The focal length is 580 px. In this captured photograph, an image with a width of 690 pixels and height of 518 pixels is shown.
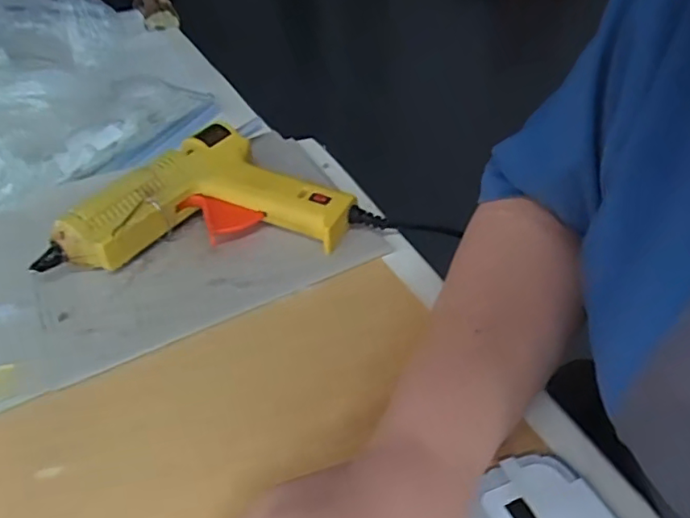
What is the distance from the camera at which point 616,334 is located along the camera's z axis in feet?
0.803

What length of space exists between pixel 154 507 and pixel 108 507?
0.074 ft

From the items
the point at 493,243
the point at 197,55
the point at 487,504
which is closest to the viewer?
the point at 487,504

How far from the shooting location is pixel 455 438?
0.263 meters

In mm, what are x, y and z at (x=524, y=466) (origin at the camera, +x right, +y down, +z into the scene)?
(90, 104, 293)

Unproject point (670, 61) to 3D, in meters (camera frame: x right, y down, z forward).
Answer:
(0.120, -0.073, 0.215)

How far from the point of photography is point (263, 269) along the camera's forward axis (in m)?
0.402

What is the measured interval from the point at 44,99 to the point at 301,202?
0.280 m

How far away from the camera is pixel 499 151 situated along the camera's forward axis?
0.377 m

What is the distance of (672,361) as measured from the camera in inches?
8.49

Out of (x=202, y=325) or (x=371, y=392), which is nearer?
(x=371, y=392)

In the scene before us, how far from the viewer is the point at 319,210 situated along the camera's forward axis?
41.1 centimetres

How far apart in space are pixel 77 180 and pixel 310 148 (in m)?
0.252

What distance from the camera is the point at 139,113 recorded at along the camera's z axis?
2.061ft

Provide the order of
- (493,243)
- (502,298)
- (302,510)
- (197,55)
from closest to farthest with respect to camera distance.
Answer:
(302,510) < (502,298) < (493,243) < (197,55)

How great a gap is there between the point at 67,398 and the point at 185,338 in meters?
0.073

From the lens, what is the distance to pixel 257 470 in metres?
0.300

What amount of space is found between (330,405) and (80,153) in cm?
40.6

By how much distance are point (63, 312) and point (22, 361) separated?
4.1 cm

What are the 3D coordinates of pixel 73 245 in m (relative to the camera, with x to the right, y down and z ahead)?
(-0.179, -0.009, 0.386)

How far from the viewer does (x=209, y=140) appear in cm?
45.4

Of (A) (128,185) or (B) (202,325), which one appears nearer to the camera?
(B) (202,325)
